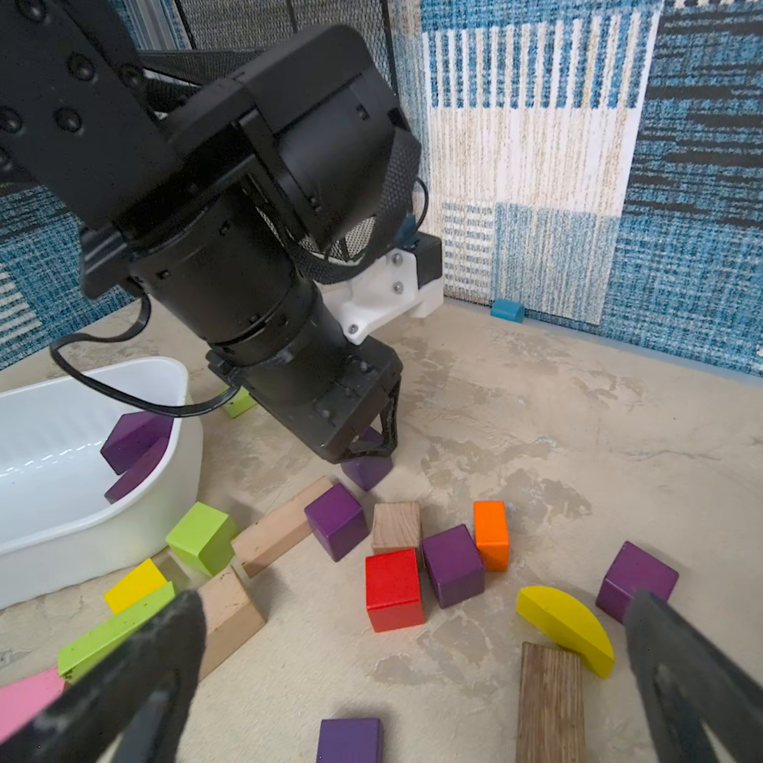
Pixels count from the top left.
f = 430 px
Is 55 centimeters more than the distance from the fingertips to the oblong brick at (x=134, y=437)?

yep

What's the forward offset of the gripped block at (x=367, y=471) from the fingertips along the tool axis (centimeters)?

about 19.9 centimeters

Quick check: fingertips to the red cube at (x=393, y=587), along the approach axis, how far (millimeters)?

about 105 millimeters

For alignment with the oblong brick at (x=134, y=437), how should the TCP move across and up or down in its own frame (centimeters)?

left: 23.6 centimeters and down: 11.1 centimeters

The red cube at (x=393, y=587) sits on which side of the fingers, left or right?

left

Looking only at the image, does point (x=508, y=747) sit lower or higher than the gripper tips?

lower

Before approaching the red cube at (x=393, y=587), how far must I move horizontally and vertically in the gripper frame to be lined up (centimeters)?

left: 1.5 centimeters and down: 11.9 centimeters

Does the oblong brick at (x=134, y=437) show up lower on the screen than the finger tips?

nope

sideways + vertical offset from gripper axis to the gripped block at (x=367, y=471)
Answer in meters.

left: 0.040 meters and down: 0.116 meters

